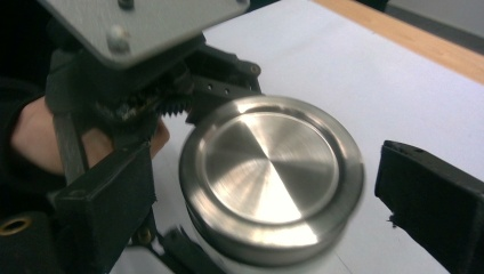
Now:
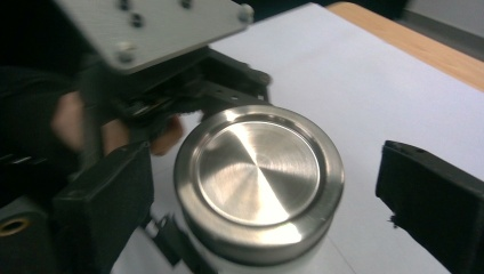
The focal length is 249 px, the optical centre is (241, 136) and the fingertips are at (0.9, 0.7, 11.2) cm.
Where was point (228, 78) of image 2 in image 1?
[216, 71]
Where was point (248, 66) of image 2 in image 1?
[237, 58]
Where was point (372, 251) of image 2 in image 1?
[373, 256]
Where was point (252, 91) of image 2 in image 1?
[243, 84]
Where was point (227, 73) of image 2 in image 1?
[215, 66]
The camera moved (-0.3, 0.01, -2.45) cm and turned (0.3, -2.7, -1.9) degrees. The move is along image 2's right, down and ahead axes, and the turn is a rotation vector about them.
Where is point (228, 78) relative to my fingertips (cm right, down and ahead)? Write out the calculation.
Match in image 1: (216, 71)
Lens distortion: small
Without the rotation = (216, 71) rotated by (-0.3, 2.7, 1.9) degrees = (230, 72)
Shift in y = 72 - 78 = -6 px, too small to triangulate
Depth ≈ 15.9 cm
Right of the camera = (x - centre x) * depth / focal length = (228 - 241) * 15.9 / 249 = -0.8 cm
Down from the camera = (y - centre y) * depth / focal length = (78 - 136) * 15.9 / 249 = -3.7 cm
From the fingertips = (right, down, depth) - fingertips = (-0.8, -3.7, 15.9) - (0.9, 0.7, 11.2) = (-1.7, -4.4, 4.7) cm
If I closed now, would that point be between the fingertips? no
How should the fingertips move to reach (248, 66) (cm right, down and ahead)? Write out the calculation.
Match in image 1: (237, 58)
Lens distortion: small
Without the rotation = (237, 58) rotated by (-0.3, 2.7, 1.9) degrees = (251, 59)
Shift in y = 59 - 66 = -7 px, too small to triangulate
Depth ≈ 16.2 cm
Right of the camera = (x - centre x) * depth / focal length = (248 - 241) * 16.2 / 249 = 0.5 cm
Down from the camera = (y - centre y) * depth / focal length = (66 - 136) * 16.2 / 249 = -4.6 cm
From the fingertips = (right, down, depth) - fingertips = (0.5, -4.6, 16.2) - (0.9, 0.7, 11.2) = (-0.4, -5.3, 5.0) cm
If I closed now, would that point be between the fingertips? no
